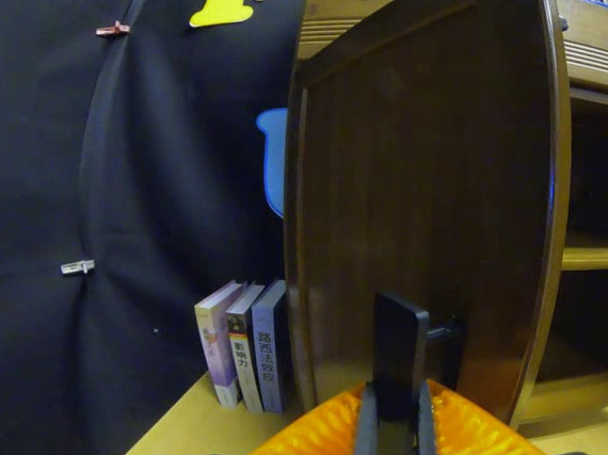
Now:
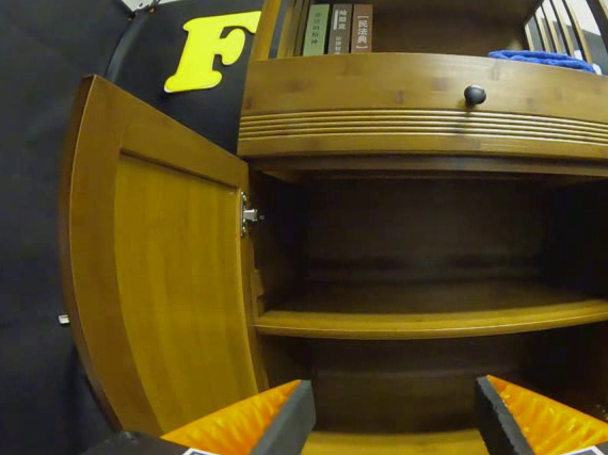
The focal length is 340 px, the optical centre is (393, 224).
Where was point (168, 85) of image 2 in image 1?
[193, 20]
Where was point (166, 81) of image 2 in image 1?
[192, 16]
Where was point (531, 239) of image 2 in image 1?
[573, 190]
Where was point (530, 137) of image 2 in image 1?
[605, 70]
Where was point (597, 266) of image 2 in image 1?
out of view
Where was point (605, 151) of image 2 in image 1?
out of view
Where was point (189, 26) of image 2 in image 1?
out of view
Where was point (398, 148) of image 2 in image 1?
hidden
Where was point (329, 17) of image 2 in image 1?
out of view
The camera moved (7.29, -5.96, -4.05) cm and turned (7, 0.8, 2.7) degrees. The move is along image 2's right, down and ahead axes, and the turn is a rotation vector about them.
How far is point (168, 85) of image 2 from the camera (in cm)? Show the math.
Match in image 1: (193, 20)
Lens distortion: too large to triangulate
Depth by eye ≈ 74.1 cm
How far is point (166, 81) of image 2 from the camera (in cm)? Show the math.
Match in image 1: (192, 16)
Lens distortion: too large to triangulate
Depth by eye ≈ 73.9 cm
